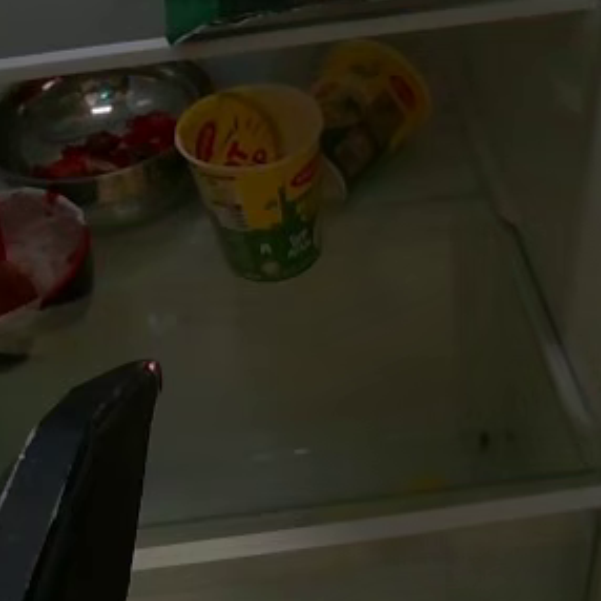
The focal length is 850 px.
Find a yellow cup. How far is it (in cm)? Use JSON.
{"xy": [261, 206], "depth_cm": 48.6}
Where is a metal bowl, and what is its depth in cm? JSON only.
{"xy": [32, 118], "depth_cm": 60.8}
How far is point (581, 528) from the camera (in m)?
0.41
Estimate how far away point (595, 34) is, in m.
0.36
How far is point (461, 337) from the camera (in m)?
0.57
